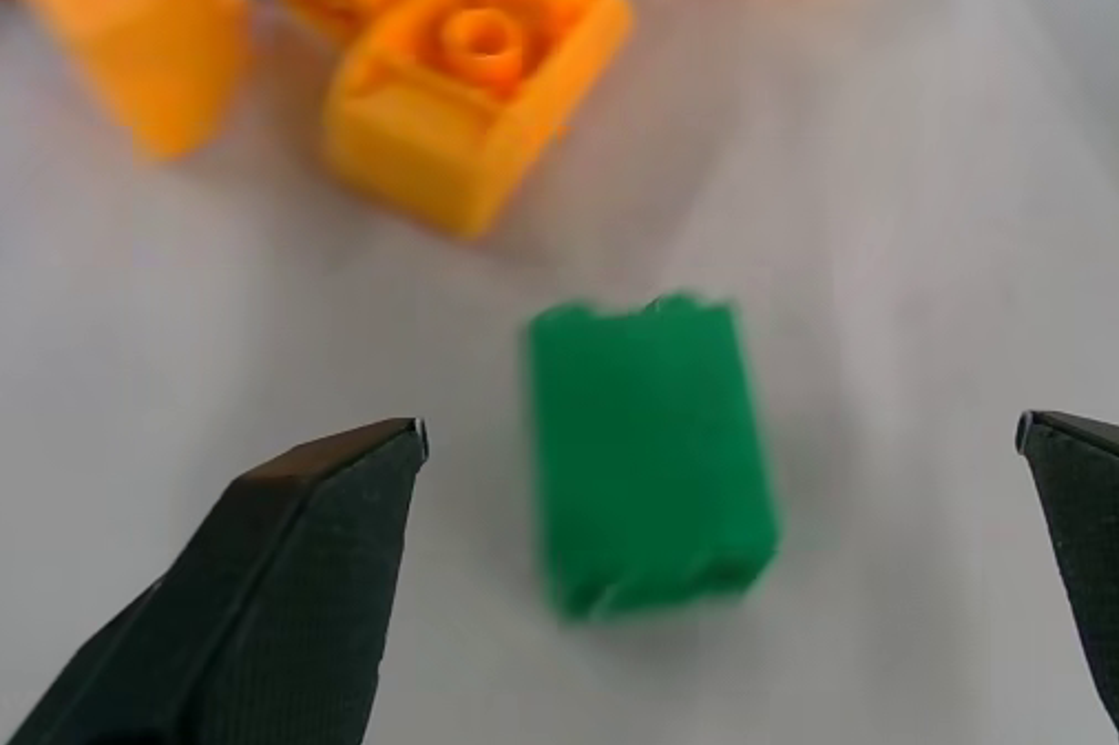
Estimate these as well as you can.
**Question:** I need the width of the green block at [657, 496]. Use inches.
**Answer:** Around 1.2 in.

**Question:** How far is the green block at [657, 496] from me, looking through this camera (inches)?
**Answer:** Around 4.7 in.

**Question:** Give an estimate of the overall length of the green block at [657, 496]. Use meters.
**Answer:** Around 0.044 m.

